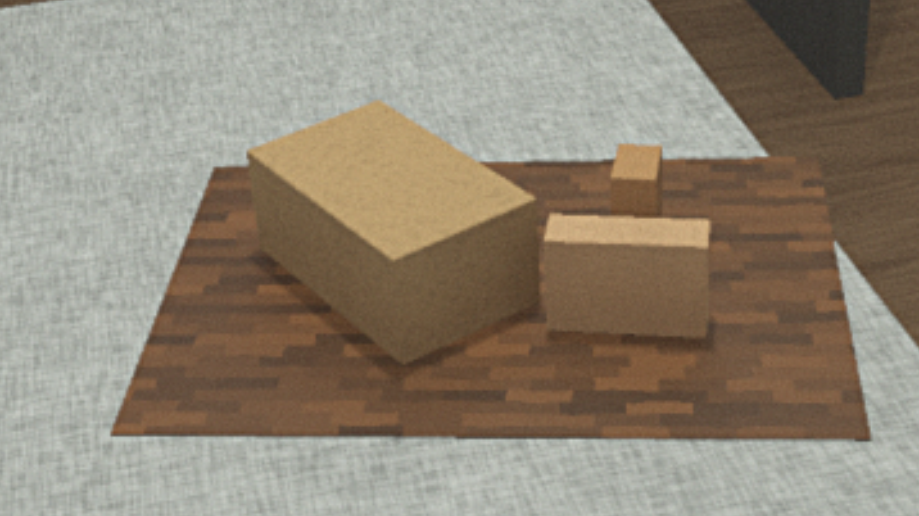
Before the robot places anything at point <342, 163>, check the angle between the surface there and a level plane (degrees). 0
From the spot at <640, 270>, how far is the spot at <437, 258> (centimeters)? 10.7
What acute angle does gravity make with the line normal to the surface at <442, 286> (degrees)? 90
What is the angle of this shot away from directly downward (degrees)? 57
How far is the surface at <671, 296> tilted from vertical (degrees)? 0
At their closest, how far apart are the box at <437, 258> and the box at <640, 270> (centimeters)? 0.7
